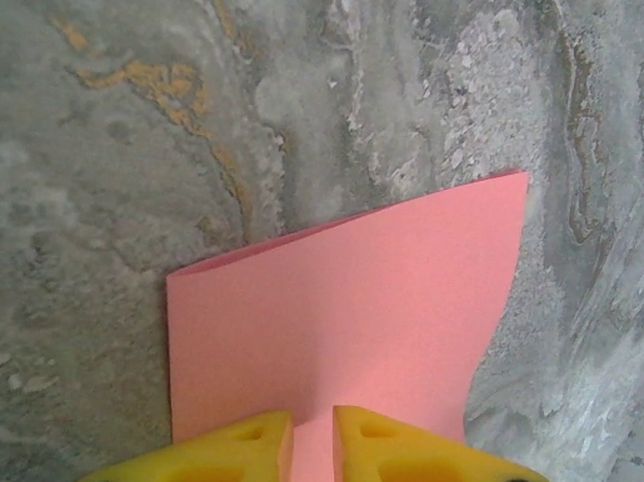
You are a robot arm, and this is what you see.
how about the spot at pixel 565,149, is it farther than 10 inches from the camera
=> No
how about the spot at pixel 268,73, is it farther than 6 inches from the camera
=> No
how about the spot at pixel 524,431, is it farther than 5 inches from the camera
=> Yes
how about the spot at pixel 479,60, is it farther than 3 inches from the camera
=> Yes
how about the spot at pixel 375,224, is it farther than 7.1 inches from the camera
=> No
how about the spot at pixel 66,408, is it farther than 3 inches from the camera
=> No
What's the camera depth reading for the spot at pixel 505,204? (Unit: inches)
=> It's about 4.9 inches away.
